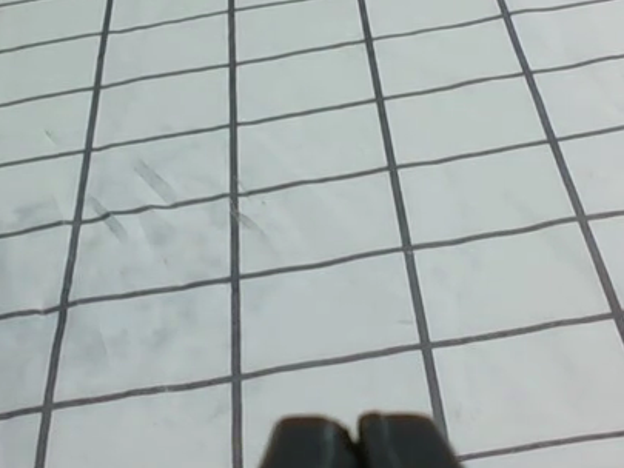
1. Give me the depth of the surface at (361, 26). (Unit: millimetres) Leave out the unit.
481
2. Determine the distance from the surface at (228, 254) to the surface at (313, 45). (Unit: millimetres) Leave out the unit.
112
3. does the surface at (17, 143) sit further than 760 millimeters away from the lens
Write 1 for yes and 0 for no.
0
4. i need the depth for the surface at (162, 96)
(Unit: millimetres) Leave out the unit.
468
